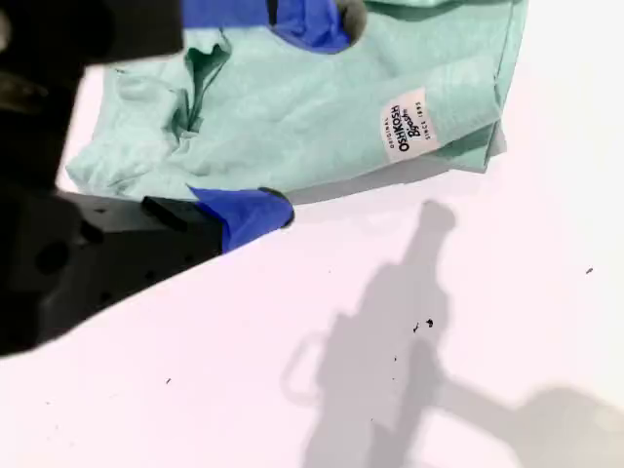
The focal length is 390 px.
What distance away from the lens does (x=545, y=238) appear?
0.133m

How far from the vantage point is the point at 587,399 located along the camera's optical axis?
13.0 centimetres

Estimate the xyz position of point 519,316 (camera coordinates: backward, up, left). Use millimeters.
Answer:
(-141, -28, -75)

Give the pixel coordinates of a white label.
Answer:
(411, 126)

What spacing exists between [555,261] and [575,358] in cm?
3.4

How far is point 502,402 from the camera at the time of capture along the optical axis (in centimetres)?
14.7

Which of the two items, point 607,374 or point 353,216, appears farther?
point 353,216

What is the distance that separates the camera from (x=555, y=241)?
13.1 centimetres

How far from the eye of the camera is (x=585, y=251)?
12.6 centimetres

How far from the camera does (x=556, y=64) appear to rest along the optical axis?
125 millimetres

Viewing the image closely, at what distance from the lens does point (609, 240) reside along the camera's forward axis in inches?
4.79

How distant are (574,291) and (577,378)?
0.031 metres

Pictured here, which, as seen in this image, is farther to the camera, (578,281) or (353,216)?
(353,216)

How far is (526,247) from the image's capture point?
0.137 metres

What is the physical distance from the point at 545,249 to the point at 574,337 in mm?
32

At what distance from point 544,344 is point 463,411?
0.045m

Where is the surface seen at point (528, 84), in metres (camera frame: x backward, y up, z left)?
(-0.130, 0.053, -0.073)
